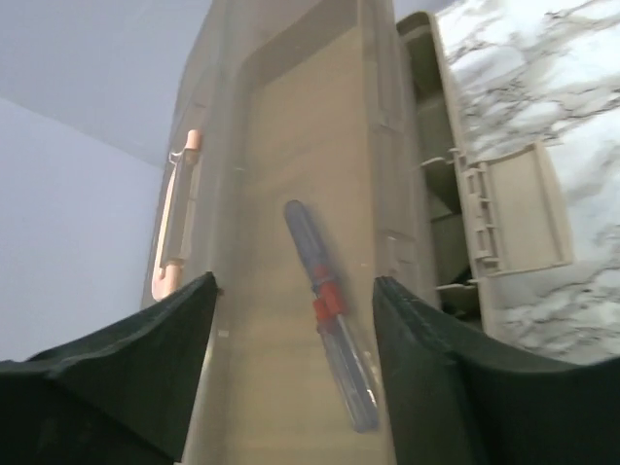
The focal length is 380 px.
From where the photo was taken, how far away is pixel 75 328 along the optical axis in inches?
24.06

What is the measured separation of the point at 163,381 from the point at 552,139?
0.384m

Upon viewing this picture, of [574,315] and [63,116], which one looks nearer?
[574,315]

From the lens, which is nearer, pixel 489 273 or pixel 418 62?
pixel 489 273

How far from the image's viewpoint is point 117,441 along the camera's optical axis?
0.072 m

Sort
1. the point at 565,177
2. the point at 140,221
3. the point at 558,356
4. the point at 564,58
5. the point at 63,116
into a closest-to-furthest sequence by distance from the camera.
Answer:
the point at 558,356, the point at 565,177, the point at 564,58, the point at 63,116, the point at 140,221

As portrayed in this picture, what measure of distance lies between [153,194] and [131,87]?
238 millimetres

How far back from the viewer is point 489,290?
255 millimetres

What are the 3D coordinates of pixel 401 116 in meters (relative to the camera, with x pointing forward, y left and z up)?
(0.275, -0.066, 0.084)

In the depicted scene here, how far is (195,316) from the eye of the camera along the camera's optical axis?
0.120 metres

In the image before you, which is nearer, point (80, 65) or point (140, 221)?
point (80, 65)

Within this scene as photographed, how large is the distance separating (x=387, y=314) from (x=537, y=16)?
1.407 ft

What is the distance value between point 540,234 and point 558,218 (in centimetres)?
1.4

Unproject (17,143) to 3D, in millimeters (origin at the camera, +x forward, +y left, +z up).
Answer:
(617, 475, 144)

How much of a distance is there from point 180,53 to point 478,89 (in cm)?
40.5

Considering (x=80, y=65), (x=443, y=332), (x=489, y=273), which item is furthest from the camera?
(x=80, y=65)

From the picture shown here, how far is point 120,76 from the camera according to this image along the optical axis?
22.93 inches

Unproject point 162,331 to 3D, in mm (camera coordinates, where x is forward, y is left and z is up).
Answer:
(94, 37, -24)

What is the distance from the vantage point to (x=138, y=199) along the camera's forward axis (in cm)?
75.5

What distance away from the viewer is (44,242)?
2.002ft

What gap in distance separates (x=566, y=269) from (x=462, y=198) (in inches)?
4.80

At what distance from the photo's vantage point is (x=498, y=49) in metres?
0.412

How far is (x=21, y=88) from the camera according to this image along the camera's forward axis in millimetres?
597
